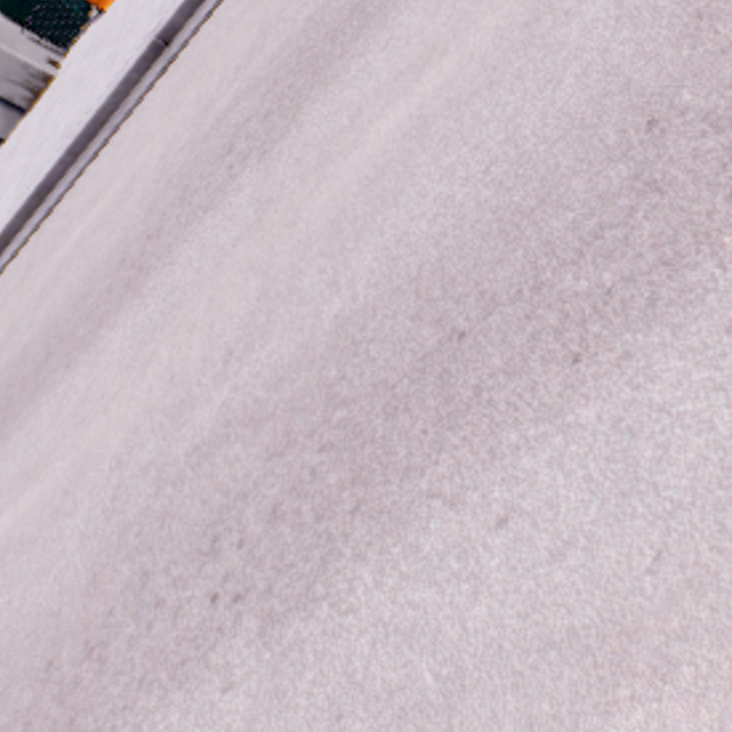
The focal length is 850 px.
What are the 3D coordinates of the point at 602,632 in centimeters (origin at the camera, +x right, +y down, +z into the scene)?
(77, 81, 287)

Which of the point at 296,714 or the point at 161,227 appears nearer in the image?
the point at 296,714

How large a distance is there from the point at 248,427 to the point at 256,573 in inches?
36.5

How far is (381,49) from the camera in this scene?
5.82 m

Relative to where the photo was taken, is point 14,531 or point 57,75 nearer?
point 14,531

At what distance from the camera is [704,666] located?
2557mm

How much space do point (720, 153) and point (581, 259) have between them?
721mm

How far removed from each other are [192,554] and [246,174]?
3081 millimetres

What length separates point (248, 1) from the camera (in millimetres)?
8994

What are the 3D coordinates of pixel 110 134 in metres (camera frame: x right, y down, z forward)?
(-3.29, -3.07, 11.18)

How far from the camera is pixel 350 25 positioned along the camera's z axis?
6463mm

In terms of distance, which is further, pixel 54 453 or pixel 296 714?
pixel 54 453

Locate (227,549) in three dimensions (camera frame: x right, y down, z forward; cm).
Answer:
(-69, 90, 491)

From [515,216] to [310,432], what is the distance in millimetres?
1597

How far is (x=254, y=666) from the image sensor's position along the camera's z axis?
4335 mm

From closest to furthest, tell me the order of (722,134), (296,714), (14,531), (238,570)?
(722,134), (296,714), (238,570), (14,531)

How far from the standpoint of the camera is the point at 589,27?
3.97m

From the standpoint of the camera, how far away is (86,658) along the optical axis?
574cm

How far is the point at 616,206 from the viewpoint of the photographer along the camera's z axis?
342 centimetres

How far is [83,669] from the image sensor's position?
18.7ft

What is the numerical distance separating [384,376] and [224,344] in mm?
1923

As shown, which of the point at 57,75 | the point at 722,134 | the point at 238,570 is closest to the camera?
the point at 722,134

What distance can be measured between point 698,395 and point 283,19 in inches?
249
